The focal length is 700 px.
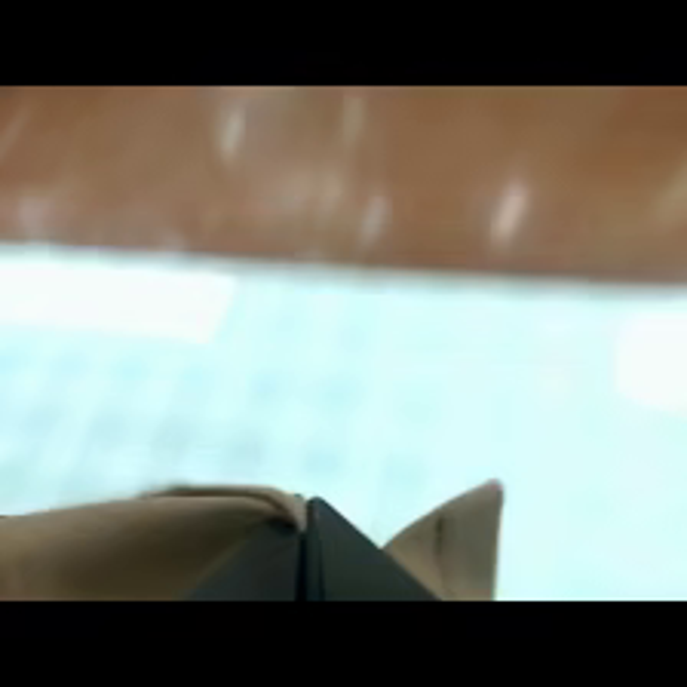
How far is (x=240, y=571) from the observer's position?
0.471 ft

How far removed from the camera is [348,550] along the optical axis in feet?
0.511

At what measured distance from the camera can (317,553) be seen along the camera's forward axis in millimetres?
161
